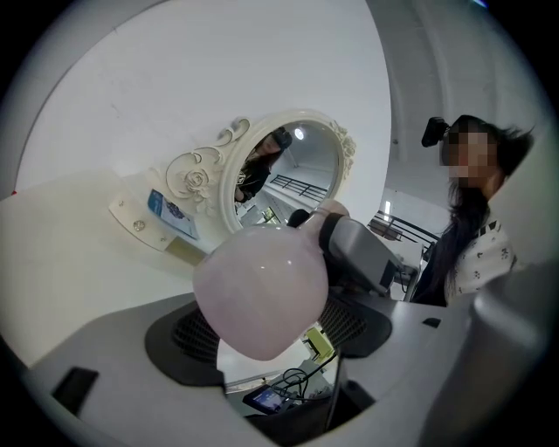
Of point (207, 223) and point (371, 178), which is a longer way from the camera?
Point (371, 178) is further away.
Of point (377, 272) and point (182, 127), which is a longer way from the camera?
Point (182, 127) is further away.
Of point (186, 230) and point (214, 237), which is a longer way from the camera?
Point (214, 237) is further away.
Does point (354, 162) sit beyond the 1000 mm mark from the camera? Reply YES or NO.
NO.
